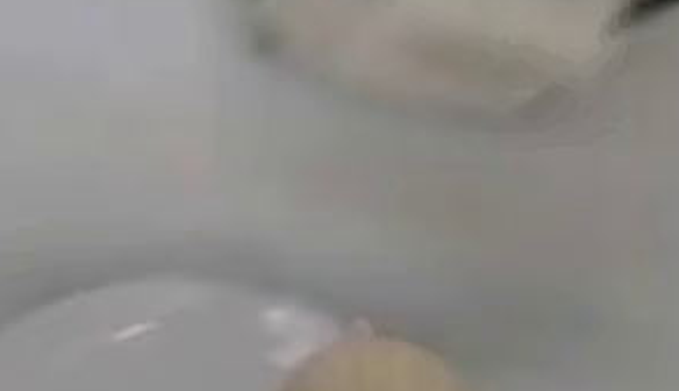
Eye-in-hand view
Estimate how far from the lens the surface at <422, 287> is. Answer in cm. 44.9
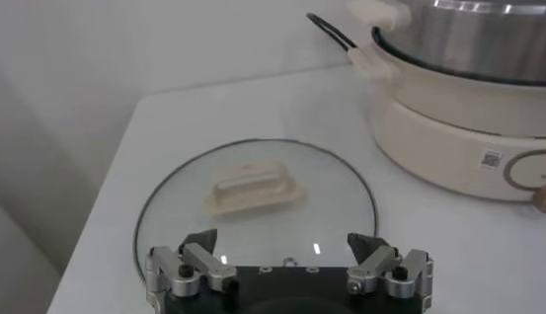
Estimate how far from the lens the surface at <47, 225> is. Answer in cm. 79.4
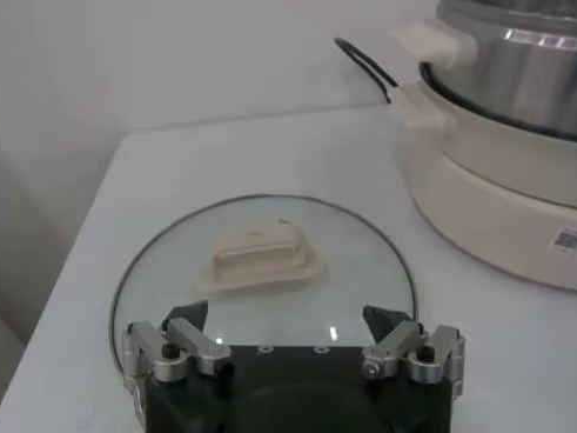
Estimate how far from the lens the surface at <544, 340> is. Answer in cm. 31.6
